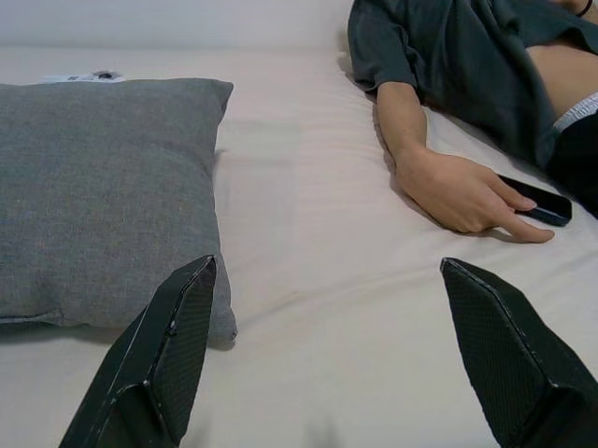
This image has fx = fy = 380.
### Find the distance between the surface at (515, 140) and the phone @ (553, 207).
141 mm

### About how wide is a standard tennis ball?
A standard tennis ball is about 6.7 cm in diameter.

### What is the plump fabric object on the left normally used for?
Resting or supporting the head or body

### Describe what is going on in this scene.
A grey cushion rests on a pale sheet-like surface, with two black gripper fingers in the foreground. On the right, part of a person in dark clothing is lying down, with one hand beside a dark phone.

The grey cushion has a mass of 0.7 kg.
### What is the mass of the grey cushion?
The grey cushion has a mass of 0.7 kg.

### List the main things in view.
Grey cushion, pale sheet, person's arm and torso, dark clothing, phone, black gripper fingers

